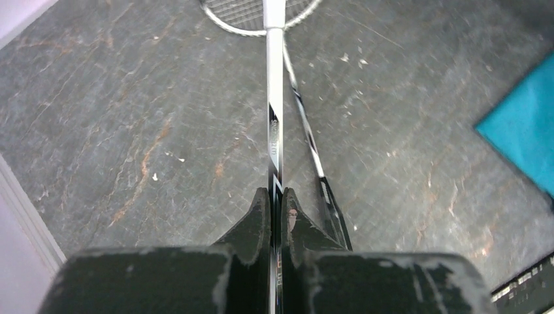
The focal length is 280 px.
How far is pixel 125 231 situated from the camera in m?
0.407

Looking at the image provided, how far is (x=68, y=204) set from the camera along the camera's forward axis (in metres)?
0.419

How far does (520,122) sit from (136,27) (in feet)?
1.765

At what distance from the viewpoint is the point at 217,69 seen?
40.2cm

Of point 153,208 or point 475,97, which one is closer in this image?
point 475,97

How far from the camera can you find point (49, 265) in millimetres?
420

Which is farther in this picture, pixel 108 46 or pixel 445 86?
pixel 108 46

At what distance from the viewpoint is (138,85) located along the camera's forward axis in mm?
414

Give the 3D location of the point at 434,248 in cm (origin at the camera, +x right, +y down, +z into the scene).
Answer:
(19.6, 11.7, 36.0)

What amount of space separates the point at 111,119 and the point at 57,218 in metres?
0.170

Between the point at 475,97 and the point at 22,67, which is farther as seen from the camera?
the point at 22,67

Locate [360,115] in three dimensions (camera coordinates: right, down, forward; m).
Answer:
(0.106, -0.057, 0.377)

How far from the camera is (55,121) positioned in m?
0.427

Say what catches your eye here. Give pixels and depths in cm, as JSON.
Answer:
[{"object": "racquet", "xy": [276, 118], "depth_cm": 12.1}]

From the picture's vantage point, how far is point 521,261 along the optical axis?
34.8 cm

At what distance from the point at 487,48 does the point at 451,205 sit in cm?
20.8

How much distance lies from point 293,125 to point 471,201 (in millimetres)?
249

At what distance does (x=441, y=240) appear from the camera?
36.0 cm
